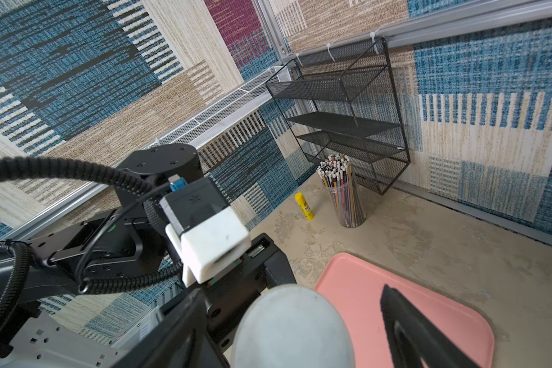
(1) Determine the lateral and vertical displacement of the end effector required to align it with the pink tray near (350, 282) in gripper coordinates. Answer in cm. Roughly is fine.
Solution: It's 13 cm right and 32 cm down.
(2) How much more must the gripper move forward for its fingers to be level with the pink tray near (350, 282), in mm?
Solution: I'd say 276 mm.
